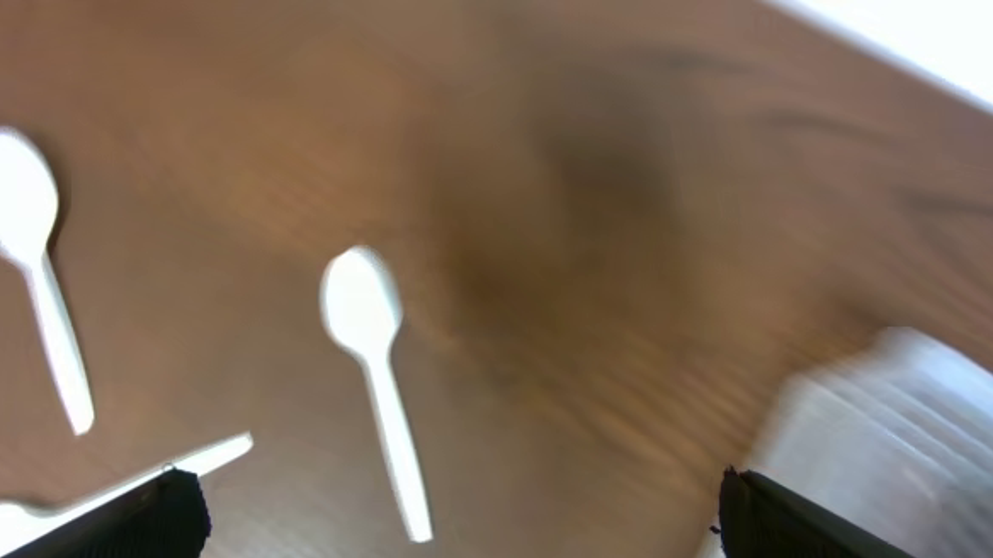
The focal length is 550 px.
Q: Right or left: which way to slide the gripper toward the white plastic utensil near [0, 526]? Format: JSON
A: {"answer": "left"}
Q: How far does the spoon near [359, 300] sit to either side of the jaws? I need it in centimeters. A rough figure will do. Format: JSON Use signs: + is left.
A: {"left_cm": 6}
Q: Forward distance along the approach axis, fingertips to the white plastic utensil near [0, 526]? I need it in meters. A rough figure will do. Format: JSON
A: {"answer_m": 0.13}
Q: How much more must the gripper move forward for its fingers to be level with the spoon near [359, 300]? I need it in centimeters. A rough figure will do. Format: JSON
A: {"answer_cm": 22}
